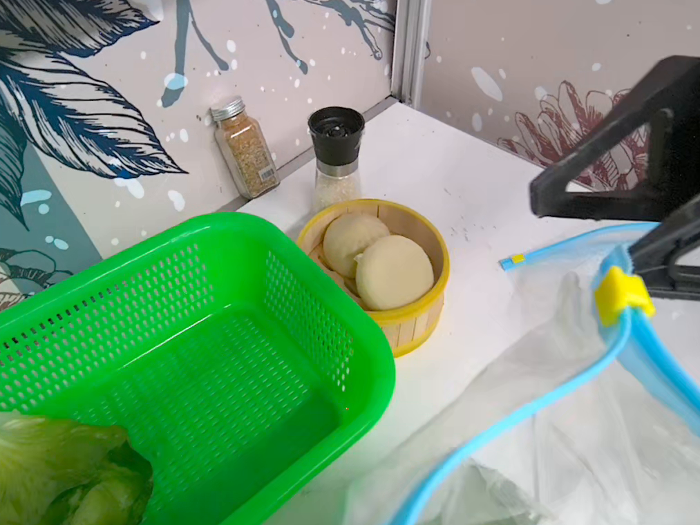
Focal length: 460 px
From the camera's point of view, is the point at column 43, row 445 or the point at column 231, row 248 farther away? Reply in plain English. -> From the camera's viewpoint, the farther of the point at column 231, row 248 and the point at column 43, row 445 is the point at column 231, row 248.
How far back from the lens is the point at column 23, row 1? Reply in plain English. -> From the viewpoint of this photo, the point at column 23, row 1 is 42.1 cm away.
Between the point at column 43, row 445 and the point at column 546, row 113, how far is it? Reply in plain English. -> The 3D distance between the point at column 546, row 113 and the point at column 43, row 445 comes to 74.3 cm.
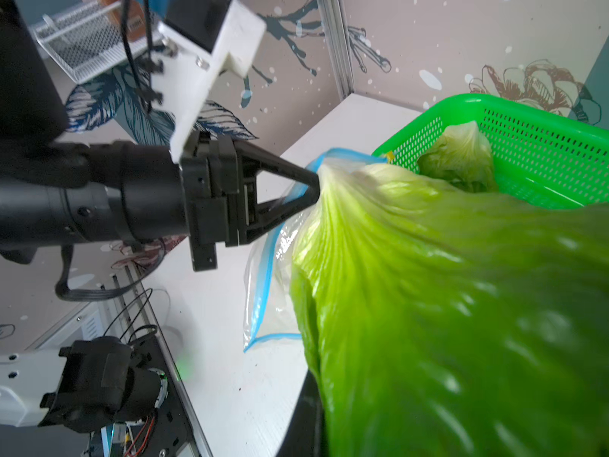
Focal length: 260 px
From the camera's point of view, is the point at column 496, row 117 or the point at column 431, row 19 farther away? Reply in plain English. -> From the camera's viewpoint, the farther of the point at column 431, row 19 and the point at column 496, row 117 is the point at column 431, row 19.
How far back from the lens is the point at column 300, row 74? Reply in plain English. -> From the viewpoint of this photo, the point at column 300, row 74 is 69.5 cm away.
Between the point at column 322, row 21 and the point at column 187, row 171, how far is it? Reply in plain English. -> The 3D distance between the point at column 187, row 171 and the point at column 322, row 21 comes to 71.4 cm.
